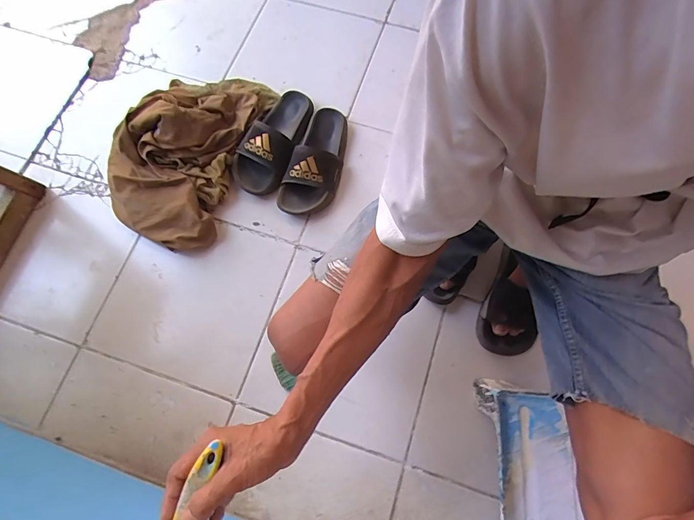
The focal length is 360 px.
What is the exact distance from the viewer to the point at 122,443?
644 millimetres

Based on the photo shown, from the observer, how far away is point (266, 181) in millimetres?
754

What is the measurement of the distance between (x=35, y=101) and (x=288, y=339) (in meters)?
1.177

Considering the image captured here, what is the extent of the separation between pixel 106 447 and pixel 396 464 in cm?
51.2

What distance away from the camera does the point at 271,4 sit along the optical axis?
3.103 ft

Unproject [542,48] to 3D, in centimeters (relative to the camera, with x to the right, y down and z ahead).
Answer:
(10.3, -11.2, 19.3)

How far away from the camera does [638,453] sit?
1.298 ft

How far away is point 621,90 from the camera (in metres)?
0.200

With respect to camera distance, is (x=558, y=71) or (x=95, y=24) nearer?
(x=558, y=71)

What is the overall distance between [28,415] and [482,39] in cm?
90.2

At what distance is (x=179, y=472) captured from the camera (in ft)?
1.184

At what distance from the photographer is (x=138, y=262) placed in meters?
0.740

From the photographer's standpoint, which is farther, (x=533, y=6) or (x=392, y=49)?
(x=392, y=49)

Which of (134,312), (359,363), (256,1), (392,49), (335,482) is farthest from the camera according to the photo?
(256,1)

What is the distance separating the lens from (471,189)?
0.293 m

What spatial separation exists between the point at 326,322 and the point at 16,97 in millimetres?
1227

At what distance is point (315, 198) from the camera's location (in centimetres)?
73.5

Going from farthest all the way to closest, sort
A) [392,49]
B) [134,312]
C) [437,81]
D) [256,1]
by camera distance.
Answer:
1. [256,1]
2. [392,49]
3. [134,312]
4. [437,81]

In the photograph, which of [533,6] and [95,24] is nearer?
[533,6]

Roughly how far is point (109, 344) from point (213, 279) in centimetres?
22.3

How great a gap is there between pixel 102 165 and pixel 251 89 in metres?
0.374

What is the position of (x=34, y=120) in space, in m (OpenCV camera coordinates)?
(-0.949, -0.425, 1.105)

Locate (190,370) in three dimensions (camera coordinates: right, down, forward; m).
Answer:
(-0.290, 0.205, 0.677)
